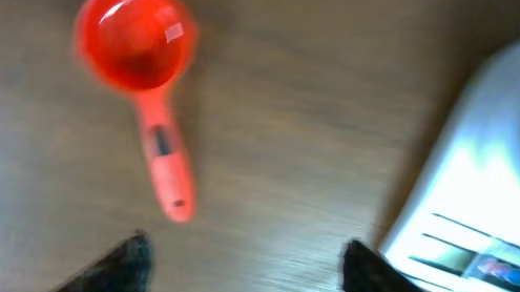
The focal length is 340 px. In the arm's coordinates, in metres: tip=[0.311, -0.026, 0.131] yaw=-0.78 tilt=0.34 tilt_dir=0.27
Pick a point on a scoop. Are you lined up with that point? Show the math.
Scoop: at (137, 30)
Going straight down, the gripper lands at: (215, 151)
Offset right in the image ≈ -0.047 m
Offset up in the image ≈ 0.077 m
Image right, in the arm's axes = (cos(yaw), sin(yaw)) = (cos(-0.78), sin(-0.78)) = (0.711, -0.703)
Image up, in the arm's axes = (-sin(yaw), cos(yaw)) = (0.703, 0.711)
Move = offset right × image right + offset up × image up = -0.047 × (0.711, -0.703) + 0.077 × (0.703, 0.711) = (0.021, 0.088) m
Goal = tip + move = (0.311, -0.026) + (0.021, 0.088) = (0.332, 0.062) m
Distance to move = √(0.021² + 0.088²) = 0.090 m
Lined up (within 0.02 m)? 0.090 ≥ 0.02, so no
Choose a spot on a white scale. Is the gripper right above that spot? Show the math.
White scale: at (479, 245)
Going straight down, the gripper lands at: (215, 151)
Offset right in the image ≈ 0.202 m
Offset up in the image ≈ -0.076 m
Image right, in the arm's axes = (cos(yaw), sin(yaw)) = (cos(-0.78), sin(-0.78)) = (0.711, -0.703)
Image up, in the arm's axes = (-sin(yaw), cos(yaw)) = (0.703, 0.711)
Move = offset right × image right + offset up × image up = 0.202 × (0.711, -0.703) + (-0.076) × (0.703, 0.711) = (0.090, -0.196) m
Goal = tip + move = (0.311, -0.026) + (0.090, -0.196) = (0.401, -0.222) m
Distance to move = √(0.090² + (-0.196)²) = 0.216 m
Lined up (within 0.02 m)? 0.216 ≥ 0.02, so no
